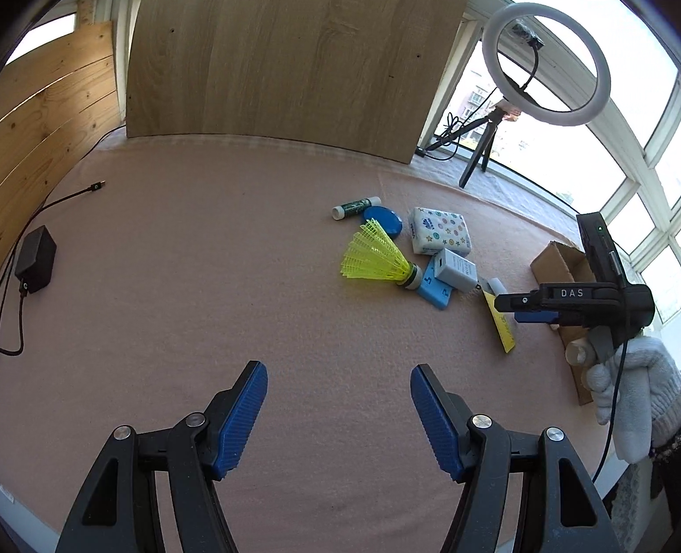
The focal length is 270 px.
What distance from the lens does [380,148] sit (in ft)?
1.45

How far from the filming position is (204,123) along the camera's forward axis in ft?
1.22

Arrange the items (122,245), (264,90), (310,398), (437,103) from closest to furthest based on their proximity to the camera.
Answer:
1. (310,398)
2. (122,245)
3. (264,90)
4. (437,103)

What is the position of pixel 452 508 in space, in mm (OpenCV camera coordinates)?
(95, 191, 149)

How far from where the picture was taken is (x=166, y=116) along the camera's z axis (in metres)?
0.34

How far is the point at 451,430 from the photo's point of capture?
6.8 cm

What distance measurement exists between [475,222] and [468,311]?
196 mm

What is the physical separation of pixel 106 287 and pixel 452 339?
1.147ft

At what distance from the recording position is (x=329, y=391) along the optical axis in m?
0.20

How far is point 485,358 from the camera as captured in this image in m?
0.25

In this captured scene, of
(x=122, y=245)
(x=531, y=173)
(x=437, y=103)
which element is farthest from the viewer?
(x=531, y=173)

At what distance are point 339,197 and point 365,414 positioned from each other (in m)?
0.26

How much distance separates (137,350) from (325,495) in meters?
0.18

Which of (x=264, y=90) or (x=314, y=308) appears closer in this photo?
(x=314, y=308)

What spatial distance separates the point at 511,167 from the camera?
0.64 metres

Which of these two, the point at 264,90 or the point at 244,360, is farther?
the point at 264,90

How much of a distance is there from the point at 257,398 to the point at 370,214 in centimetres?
26.1

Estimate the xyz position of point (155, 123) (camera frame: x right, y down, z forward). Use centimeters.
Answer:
(-33.0, -28.4, 34.7)

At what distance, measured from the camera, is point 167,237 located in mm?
242

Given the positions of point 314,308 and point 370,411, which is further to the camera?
point 314,308

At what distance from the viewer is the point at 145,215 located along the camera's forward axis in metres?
0.25

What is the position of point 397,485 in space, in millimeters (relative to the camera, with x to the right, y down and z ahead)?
(44, 158, 158)
